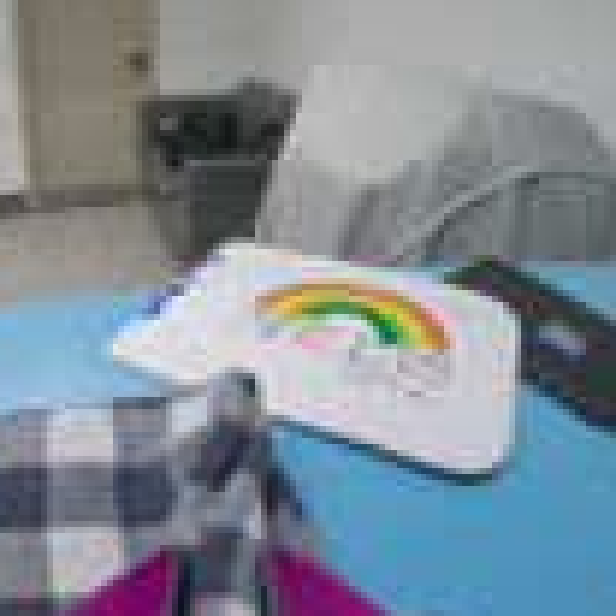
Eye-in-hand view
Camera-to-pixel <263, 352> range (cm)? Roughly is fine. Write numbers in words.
Thirty-eight centimetres

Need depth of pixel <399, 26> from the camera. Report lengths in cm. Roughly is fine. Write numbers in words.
One hundred eighty-two centimetres

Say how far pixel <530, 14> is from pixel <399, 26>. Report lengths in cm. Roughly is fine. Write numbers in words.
Seventy centimetres

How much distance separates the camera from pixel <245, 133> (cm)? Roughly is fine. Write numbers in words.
Two hundred ninety-six centimetres

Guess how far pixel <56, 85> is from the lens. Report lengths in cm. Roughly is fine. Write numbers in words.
Three hundred three centimetres

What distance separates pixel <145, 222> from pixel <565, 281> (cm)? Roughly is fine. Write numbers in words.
Two hundred eighty-six centimetres

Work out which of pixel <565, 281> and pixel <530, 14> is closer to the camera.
Pixel <565, 281>

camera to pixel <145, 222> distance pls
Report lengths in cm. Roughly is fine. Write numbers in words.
Three hundred eight centimetres

